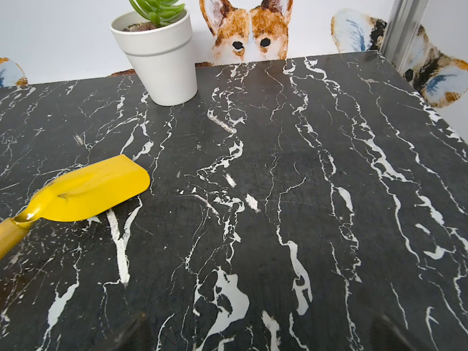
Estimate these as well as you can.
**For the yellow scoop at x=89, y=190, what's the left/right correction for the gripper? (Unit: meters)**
0.150 m left.

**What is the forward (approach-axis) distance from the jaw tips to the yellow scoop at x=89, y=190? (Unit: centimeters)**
Roughly 11.3 cm.

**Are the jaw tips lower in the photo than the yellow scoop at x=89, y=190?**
Yes.

